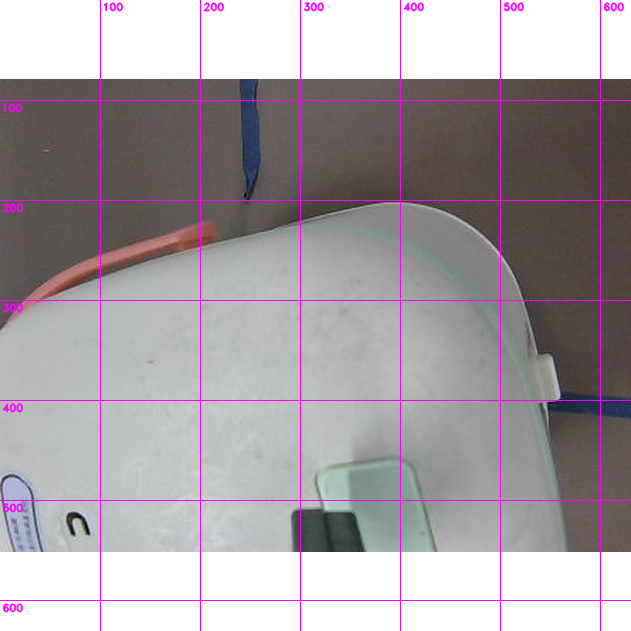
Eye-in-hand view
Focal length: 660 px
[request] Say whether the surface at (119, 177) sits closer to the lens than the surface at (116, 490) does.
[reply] no
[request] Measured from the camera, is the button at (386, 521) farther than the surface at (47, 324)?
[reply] no
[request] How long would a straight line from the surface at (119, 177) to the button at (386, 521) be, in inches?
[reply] 11.0
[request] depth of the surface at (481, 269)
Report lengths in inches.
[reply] 9.4
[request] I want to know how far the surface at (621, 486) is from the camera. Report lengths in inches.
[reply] 12.9
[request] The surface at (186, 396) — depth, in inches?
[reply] 6.8
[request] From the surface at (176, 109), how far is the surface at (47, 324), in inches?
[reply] 7.8
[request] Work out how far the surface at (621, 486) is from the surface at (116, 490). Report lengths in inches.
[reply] 10.0
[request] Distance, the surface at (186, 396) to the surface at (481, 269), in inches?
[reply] 4.8
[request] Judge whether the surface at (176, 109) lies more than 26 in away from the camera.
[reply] no
